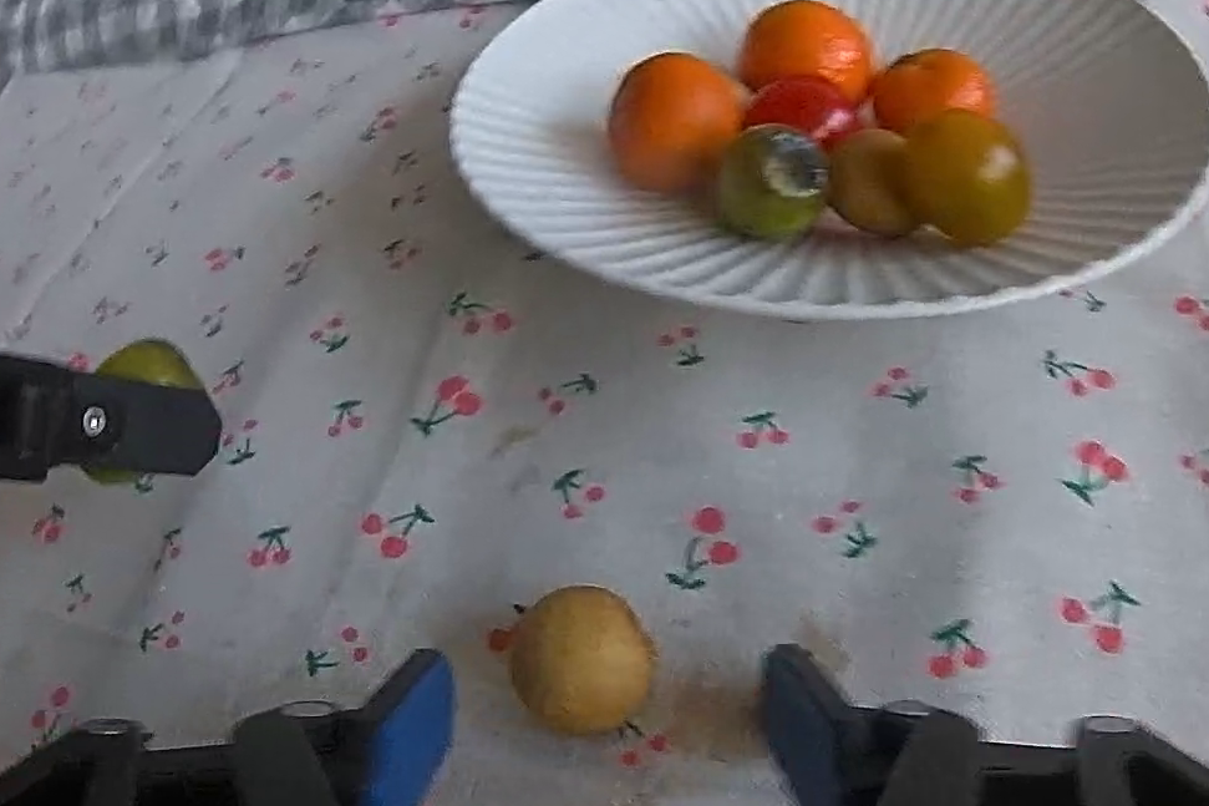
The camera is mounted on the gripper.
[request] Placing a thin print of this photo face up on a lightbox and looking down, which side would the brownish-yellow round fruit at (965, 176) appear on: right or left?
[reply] Right
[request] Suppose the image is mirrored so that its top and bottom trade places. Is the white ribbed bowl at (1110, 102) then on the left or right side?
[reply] Right
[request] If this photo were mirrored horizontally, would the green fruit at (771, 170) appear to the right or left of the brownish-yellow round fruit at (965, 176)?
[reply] Right
